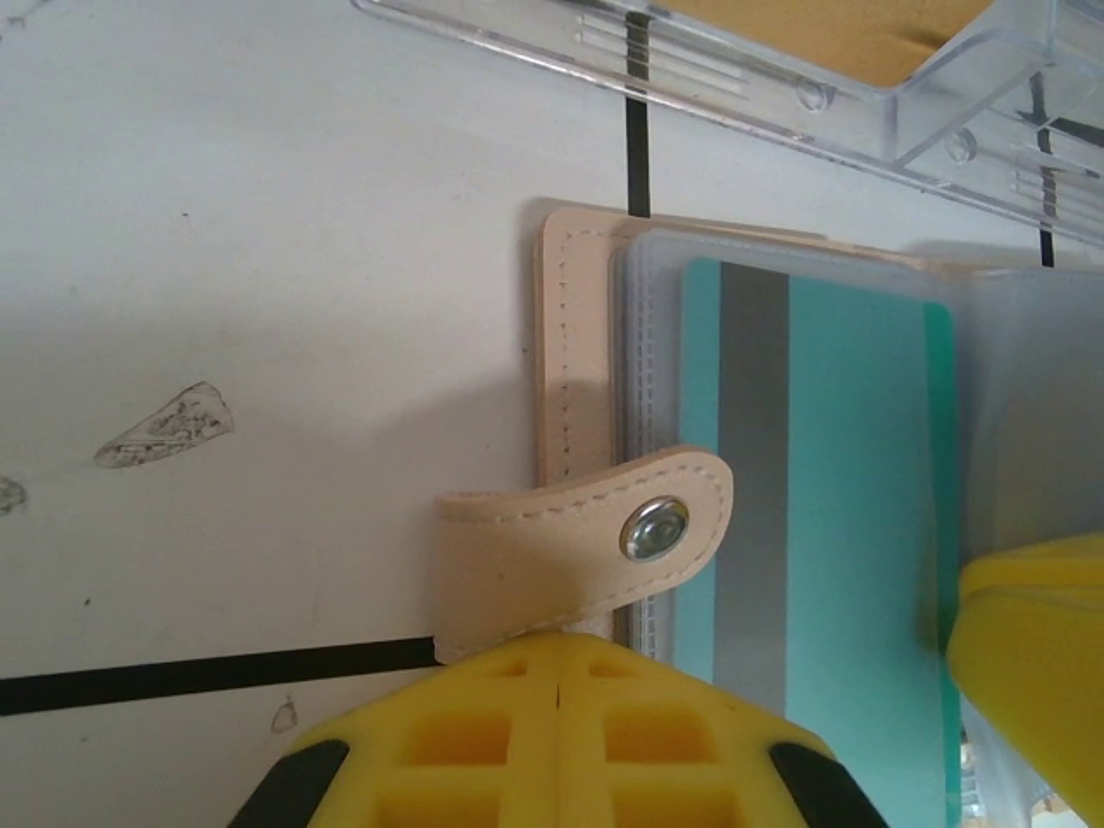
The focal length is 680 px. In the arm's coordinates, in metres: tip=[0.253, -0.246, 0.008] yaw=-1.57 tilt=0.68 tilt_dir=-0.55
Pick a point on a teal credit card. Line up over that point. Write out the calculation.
Teal credit card: pixel (818, 383)
Spot straight below the gripper: (550, 661)
Error right in the image ≈ 0.040 m
Error up in the image ≈ 0.040 m
Image right, in the arm's axes = (cos(yaw), sin(yaw)) = (cos(-1.57), sin(-1.57)) = (0.001, -1.000)
Image up, in the arm's axes = (-sin(yaw), cos(yaw)) = (1.000, 0.001)
Move = error right × image right + error up × image up = 0.040 × (0.001, -1.000) + 0.040 × (1.000, 0.001) = (0.040, -0.040) m
New position = tip + move = (0.253, -0.246) + (0.040, -0.040) = (0.293, -0.286) m
Distance to move = √(0.040² + (-0.040)²) = 0.057 m
Lined up already (within 0.02 m)? 0.057 ≥ 0.02, so no
